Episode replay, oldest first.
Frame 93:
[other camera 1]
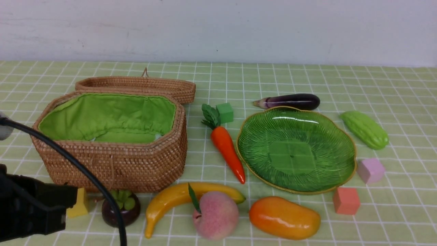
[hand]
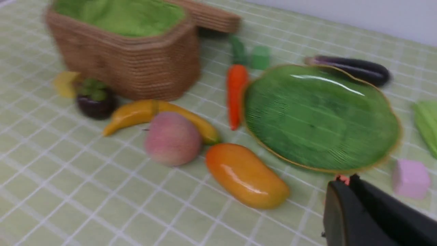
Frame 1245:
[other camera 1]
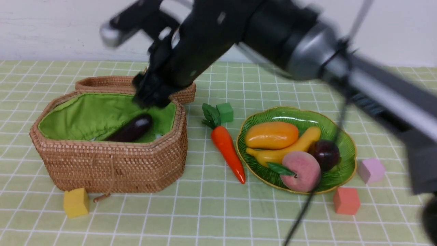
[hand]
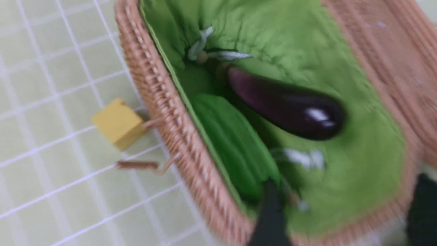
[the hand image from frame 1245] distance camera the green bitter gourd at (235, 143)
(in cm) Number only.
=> 26.7
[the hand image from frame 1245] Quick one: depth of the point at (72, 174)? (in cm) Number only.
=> 32.1
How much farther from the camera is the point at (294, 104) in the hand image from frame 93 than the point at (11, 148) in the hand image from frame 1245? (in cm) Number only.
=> 24.7
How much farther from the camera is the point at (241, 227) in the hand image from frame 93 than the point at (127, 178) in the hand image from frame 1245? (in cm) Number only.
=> 7.5
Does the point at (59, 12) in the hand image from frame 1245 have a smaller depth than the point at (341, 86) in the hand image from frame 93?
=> Yes.
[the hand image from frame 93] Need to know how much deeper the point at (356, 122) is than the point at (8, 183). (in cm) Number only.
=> 8.9
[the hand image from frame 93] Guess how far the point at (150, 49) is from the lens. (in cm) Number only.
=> 47.2
